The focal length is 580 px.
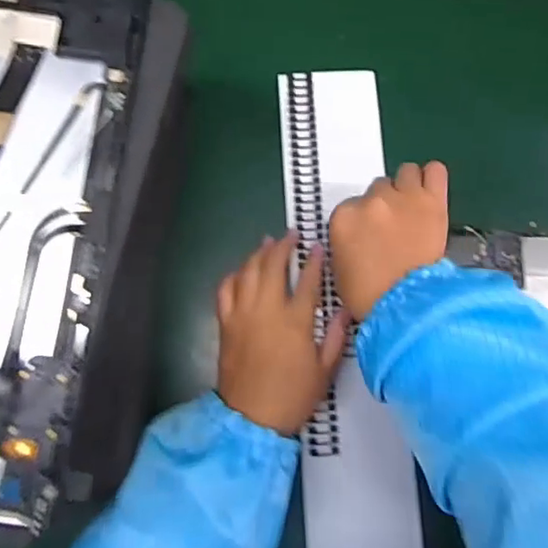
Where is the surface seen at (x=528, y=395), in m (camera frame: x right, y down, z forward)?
(0.115, 0.055, 0.259)

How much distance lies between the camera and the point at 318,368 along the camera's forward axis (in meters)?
0.37

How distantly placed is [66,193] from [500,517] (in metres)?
0.23

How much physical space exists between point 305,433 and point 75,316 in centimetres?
20.0

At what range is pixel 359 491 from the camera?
39.3cm

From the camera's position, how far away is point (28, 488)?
0.24 metres

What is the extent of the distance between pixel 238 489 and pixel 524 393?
15.9cm

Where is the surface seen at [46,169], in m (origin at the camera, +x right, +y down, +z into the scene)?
(-0.100, -0.046, 0.260)

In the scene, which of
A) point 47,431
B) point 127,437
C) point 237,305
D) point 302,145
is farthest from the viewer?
point 302,145

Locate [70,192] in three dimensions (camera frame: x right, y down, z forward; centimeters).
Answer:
(-8.8, -3.6, 25.7)

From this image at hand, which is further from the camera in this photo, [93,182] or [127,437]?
[127,437]

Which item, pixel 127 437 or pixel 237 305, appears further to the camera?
pixel 237 305

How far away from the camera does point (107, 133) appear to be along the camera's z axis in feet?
0.85

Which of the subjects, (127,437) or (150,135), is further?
(127,437)

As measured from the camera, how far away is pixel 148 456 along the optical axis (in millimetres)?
336

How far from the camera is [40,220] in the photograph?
25.6 cm

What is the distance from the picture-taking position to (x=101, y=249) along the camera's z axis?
0.26 m

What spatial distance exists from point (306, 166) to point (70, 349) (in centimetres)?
23.2

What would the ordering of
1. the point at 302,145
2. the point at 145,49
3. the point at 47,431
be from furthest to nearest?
1. the point at 302,145
2. the point at 145,49
3. the point at 47,431

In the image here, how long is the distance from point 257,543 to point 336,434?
0.303 ft

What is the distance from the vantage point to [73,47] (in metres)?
0.26

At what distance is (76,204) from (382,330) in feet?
0.51

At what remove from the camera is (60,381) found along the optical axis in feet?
0.81
